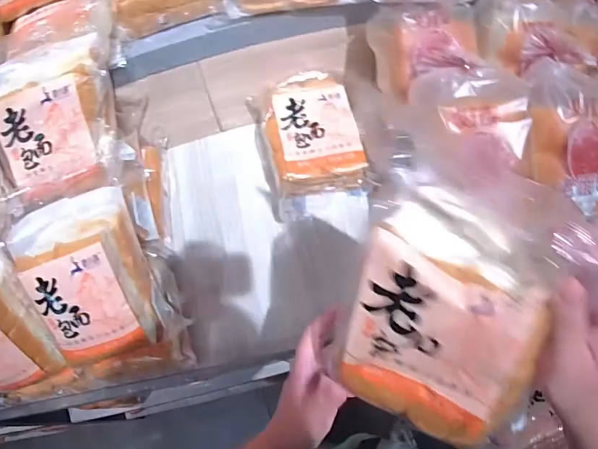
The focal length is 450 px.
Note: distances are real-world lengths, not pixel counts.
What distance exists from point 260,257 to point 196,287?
0.380 ft

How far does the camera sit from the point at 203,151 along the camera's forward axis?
0.809 meters

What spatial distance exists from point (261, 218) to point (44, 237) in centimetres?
35.7

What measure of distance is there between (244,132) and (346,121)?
0.677ft

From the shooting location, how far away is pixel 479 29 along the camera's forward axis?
1.794ft

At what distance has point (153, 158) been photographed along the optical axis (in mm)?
705

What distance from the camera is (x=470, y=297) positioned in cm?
24.3

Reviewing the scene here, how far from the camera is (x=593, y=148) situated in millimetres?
457

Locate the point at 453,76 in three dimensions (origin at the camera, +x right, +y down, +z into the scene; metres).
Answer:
(0.177, -0.180, 0.489)

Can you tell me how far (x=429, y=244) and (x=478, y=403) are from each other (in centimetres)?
11.9

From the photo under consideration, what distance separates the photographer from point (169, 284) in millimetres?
659

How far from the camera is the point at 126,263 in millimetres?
525

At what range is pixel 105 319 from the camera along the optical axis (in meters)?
0.487

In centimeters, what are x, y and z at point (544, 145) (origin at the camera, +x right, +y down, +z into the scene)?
(28.9, -10.1, 47.3)

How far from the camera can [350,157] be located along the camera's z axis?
684mm

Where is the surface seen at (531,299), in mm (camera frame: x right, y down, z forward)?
(134, 42, 232)
